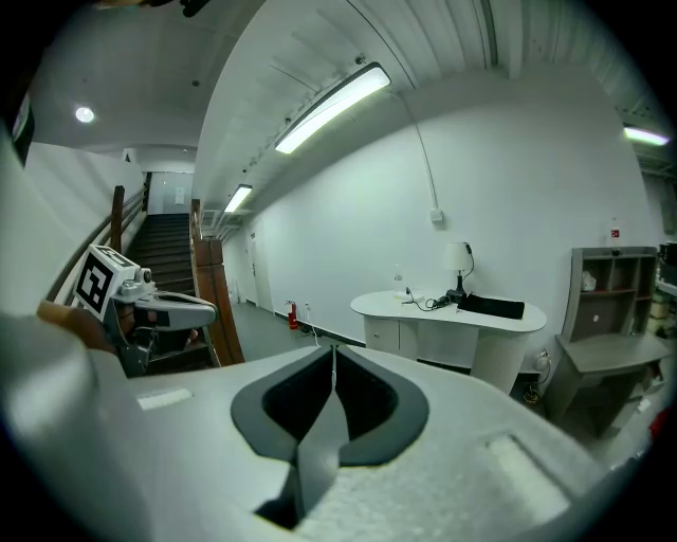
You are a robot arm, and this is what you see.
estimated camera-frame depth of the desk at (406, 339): 0.95 meters
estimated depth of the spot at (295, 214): 2.26 meters
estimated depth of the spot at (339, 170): 1.63 meters
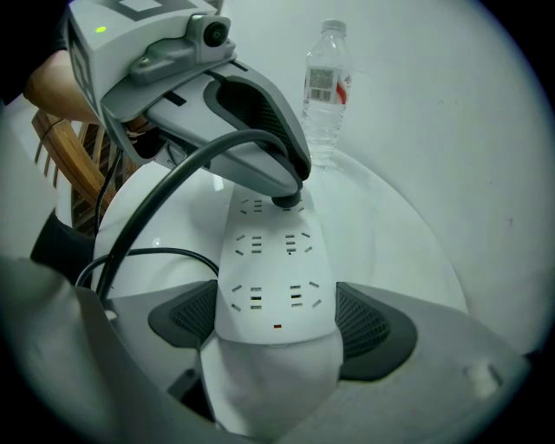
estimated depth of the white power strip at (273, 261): 0.10 meters
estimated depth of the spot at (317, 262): 0.10 meters
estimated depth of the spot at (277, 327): 0.08 meters
